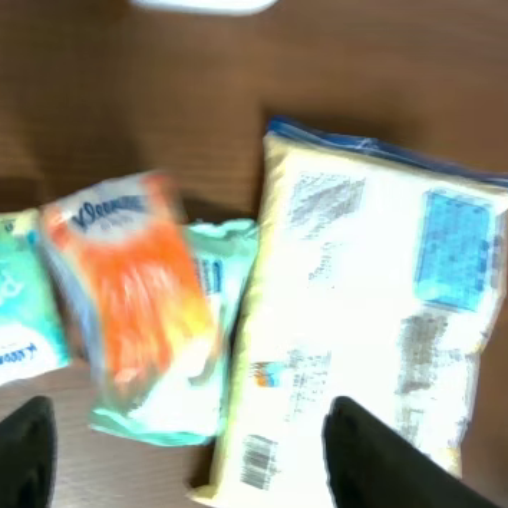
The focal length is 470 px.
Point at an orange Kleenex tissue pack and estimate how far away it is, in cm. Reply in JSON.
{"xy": [116, 244], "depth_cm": 20.1}
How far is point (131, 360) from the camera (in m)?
0.209
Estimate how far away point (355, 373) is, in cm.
23.3
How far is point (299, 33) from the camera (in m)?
0.282
